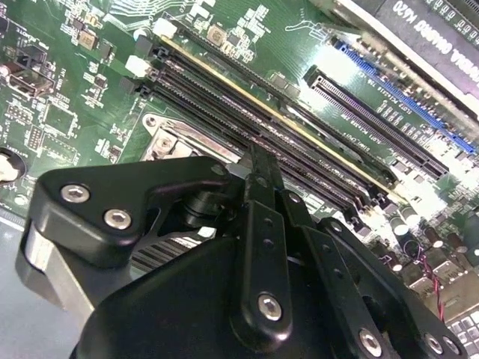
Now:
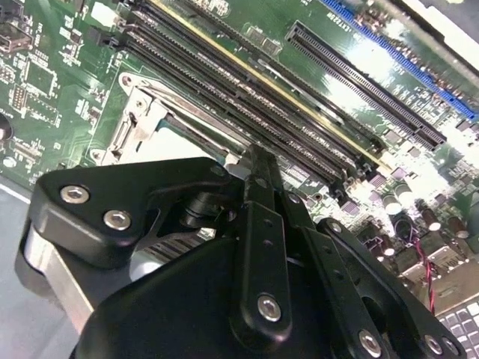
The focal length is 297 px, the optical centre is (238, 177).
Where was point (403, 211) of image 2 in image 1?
[408, 231]
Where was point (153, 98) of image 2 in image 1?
[177, 138]
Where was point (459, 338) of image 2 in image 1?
[463, 342]
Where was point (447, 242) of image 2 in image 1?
[447, 255]
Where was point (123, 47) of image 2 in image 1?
[151, 92]
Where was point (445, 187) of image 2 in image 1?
[445, 208]
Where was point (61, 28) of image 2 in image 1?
[85, 73]
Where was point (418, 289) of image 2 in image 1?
[423, 298]
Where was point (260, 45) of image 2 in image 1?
[282, 89]
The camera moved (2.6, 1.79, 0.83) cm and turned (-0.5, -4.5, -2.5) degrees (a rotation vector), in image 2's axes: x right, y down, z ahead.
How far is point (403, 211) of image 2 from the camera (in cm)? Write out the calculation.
Same point in image 1: (408, 231)
Lens distortion: small
With the camera's turn undone = (408, 231) rotated by (0.5, 4.5, 2.5) degrees = (438, 239)
Shift in x = 438 − 403 = 35 px
Pixels from centre = 438 − 238 = 200 px
Depth = (focal length × move right − pixels from centre × move ahead) / shift = (297 × 2.6 − 200 × 0.83) / 35 = (772.2 − 166) / 35 = 606.2 / 35 = 17.3 cm
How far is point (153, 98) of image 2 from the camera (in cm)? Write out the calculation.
Same point in image 1: (177, 138)
Lens distortion: small
With the camera's turn undone = (177, 138) rotated by (0.5, 4.5, 2.5) degrees = (203, 134)
Shift in x = 203 − 153 = 50 px
Pixels from centre = 203 − 238 = -35 px
Depth = (focal length × move right − pixels from centre × move ahead) / shift = (297 × 2.6 − (-35) × 0.83) / 50 = (772.2 − (-29.05)) / 50 = 801.25 / 50 = 16.0 cm
